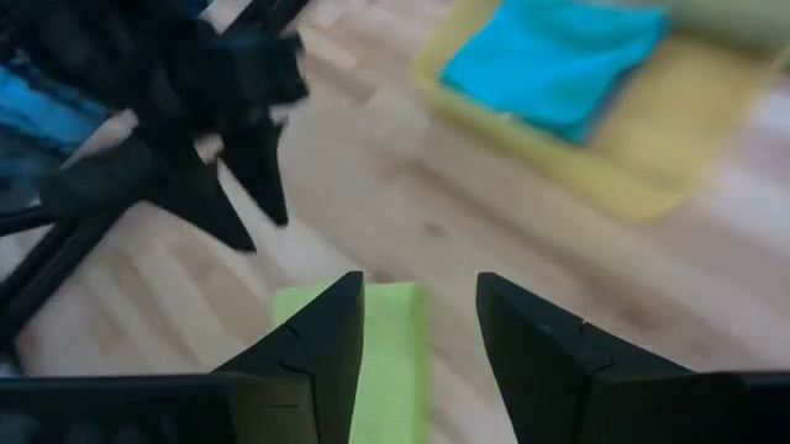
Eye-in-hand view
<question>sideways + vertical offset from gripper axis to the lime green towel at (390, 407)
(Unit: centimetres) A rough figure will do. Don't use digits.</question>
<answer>left: one centimetre and down: twenty-one centimetres</answer>
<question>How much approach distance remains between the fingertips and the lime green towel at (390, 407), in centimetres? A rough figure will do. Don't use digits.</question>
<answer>sixteen centimetres</answer>
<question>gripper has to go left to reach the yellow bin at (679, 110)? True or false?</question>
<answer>false</answer>
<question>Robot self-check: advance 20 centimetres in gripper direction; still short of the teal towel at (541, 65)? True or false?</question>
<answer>true</answer>
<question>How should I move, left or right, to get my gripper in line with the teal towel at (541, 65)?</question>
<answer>right</answer>
